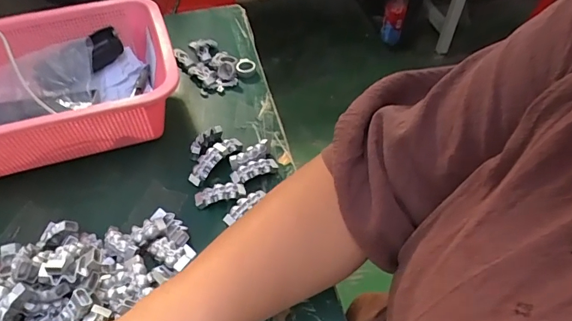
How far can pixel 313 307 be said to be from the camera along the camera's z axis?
330 millimetres

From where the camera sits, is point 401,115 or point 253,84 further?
point 253,84

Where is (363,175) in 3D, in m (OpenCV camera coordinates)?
(0.054, 0.011, 0.299)

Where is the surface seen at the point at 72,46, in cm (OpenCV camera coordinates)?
(-24.5, -13.0, 46.4)

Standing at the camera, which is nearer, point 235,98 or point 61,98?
point 61,98

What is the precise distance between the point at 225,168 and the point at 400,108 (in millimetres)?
186

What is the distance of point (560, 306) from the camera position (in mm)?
178

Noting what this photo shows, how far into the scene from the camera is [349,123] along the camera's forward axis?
12.02 inches

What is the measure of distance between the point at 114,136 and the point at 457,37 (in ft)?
6.121

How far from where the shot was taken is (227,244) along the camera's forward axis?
0.906ft

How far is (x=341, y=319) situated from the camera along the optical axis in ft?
1.067

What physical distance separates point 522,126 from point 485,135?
0.026 m

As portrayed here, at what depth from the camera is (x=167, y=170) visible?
0.437m

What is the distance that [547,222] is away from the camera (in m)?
0.189

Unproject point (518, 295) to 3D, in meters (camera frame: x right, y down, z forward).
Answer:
(0.101, 0.060, 0.190)

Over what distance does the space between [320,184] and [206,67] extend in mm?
302

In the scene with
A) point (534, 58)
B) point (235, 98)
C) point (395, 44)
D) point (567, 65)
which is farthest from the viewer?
point (395, 44)

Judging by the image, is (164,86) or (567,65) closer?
(567,65)

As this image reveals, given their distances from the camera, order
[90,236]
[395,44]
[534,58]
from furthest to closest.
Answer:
[395,44] > [90,236] > [534,58]

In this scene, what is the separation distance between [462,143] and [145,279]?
244 millimetres

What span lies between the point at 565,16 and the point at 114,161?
397 mm

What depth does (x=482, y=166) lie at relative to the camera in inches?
9.47

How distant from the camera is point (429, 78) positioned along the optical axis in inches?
13.53
